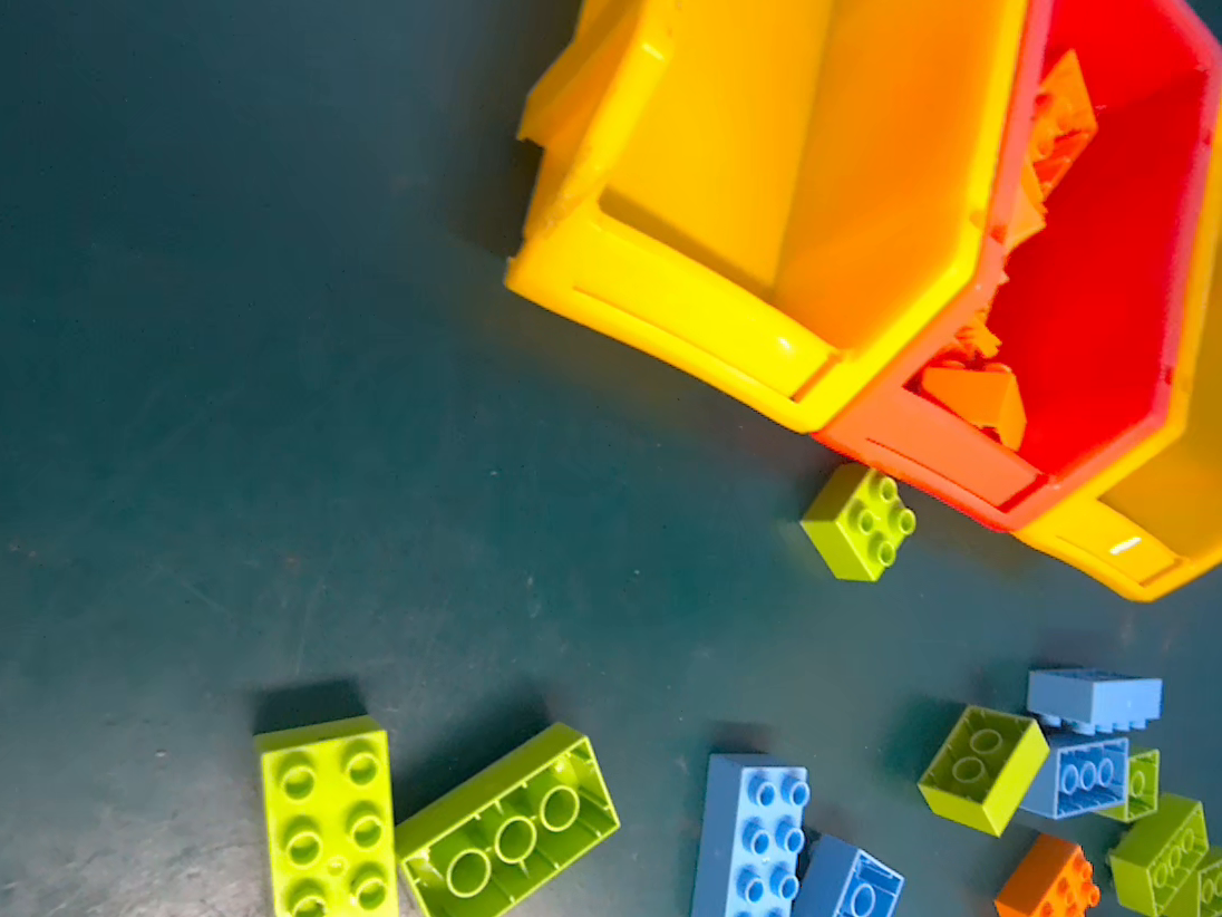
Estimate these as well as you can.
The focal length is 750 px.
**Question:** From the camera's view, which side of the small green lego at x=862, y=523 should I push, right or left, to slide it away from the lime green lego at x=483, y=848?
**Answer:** left

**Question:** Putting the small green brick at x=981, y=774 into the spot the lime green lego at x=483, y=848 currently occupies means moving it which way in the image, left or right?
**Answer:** left

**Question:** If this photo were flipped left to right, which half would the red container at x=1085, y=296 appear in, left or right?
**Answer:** left

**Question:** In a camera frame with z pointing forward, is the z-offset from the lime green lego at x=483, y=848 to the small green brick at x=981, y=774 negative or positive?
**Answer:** positive

